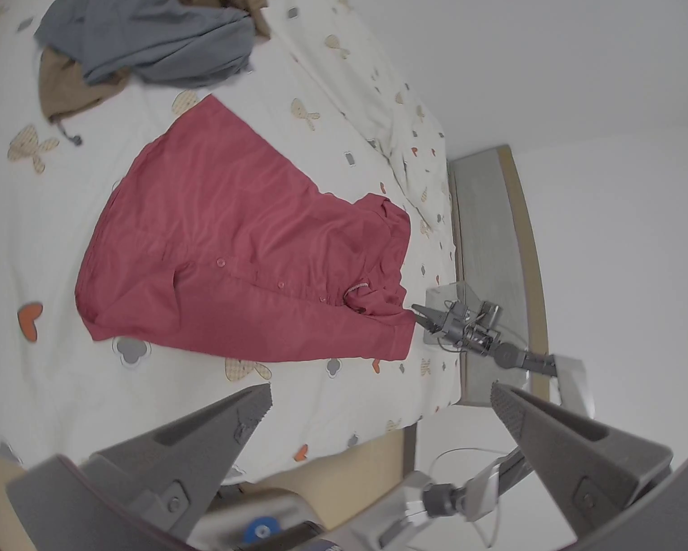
(1) distance from camera to the spot at pixel <350, 356>? Report lengths in mm. Format: JSON
Solution: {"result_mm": 455}
(2) distance from camera to the spot at pixel <161, 255>? Report lengths in mm. Format: JSON
Solution: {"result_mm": 259}
(3) distance from camera to the spot at pixel <300, 302>? Report lengths in mm. Format: JSON
Solution: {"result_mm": 413}
(4) distance from camera to the spot at pixel <184, 255>? Report lengths in mm. Format: JSON
Solution: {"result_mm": 281}
